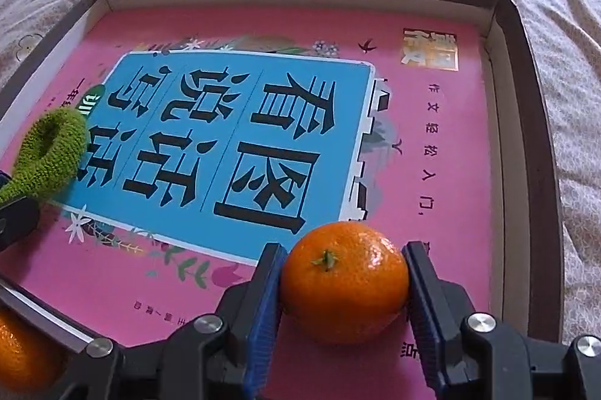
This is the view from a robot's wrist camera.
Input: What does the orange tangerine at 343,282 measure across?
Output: 35 mm.
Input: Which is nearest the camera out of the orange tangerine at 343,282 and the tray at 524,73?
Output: The orange tangerine.
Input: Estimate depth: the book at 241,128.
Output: 169 mm.
